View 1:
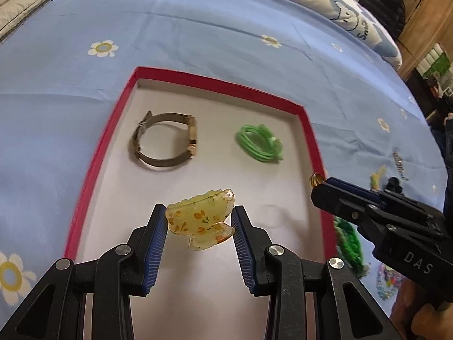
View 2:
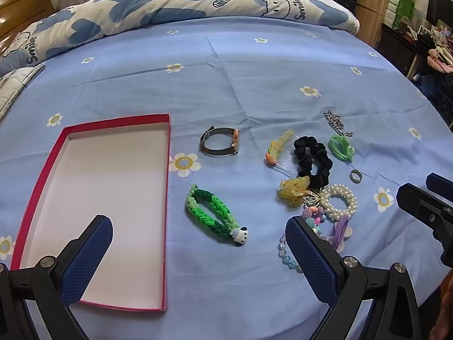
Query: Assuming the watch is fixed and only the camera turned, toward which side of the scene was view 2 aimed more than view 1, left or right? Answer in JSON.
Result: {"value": "left"}
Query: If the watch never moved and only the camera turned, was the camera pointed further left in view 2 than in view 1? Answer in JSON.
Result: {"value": "yes"}
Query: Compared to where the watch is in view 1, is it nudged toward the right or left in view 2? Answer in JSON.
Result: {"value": "right"}
